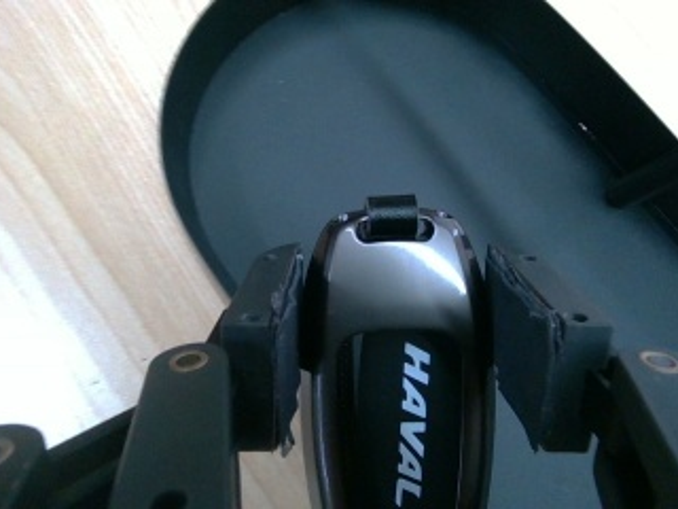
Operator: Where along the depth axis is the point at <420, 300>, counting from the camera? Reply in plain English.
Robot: 8.6 centimetres, roughly.
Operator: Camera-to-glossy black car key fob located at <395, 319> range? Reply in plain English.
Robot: Roughly 8.6 centimetres from the viewpoint.
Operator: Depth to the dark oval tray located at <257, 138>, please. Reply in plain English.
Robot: Roughly 18.6 centimetres from the viewpoint.
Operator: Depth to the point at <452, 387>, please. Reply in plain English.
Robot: Approximately 8.6 centimetres.
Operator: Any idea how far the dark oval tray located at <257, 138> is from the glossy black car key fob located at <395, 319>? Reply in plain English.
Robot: Around 12.4 centimetres, point to point.
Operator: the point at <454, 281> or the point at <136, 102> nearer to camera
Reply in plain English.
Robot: the point at <454, 281>
